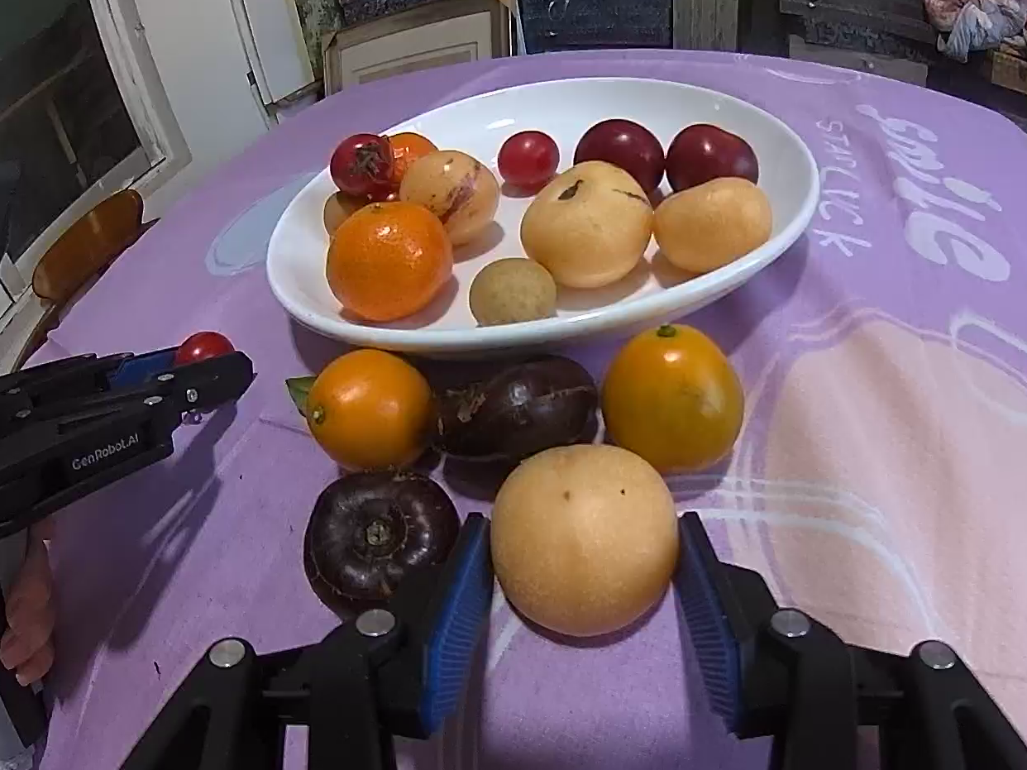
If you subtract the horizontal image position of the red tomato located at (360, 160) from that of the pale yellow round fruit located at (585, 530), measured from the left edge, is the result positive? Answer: Yes.
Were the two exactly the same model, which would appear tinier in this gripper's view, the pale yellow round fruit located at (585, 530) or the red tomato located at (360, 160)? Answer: The red tomato.
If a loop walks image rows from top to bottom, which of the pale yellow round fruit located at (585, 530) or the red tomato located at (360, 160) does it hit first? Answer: The red tomato.
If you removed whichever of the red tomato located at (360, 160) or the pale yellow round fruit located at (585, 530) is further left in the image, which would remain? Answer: The pale yellow round fruit.
